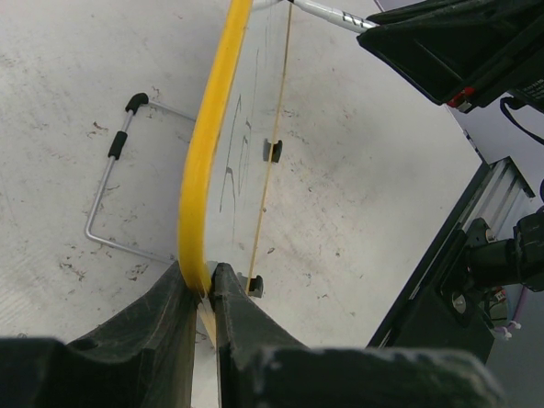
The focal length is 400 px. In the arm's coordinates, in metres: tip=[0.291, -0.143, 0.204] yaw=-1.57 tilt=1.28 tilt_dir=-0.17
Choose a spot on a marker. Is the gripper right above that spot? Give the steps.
Marker: pixel (349, 22)
Spot straight below the gripper: (89, 322)
Gap right in the image ≈ 0.129 m
Gap up in the image ≈ 0.210 m
Image right, in the arm's axes = (cos(yaw), sin(yaw)) = (cos(-1.57), sin(-1.57)) = (0.001, -1.000)
Image up, in the arm's axes = (-sin(yaw), cos(yaw)) = (1.000, 0.001)
Move = gap right × image right + gap up × image up = 0.129 × (0.001, -1.000) + 0.210 × (1.000, 0.001) = (0.210, -0.129) m
Goal = tip + move = (0.291, -0.143) + (0.210, -0.129) = (0.501, -0.272) m
Distance to move = √(0.210² + (-0.129)²) = 0.246 m
Lined up (within 0.02 m)? 0.246 ≥ 0.02, so no
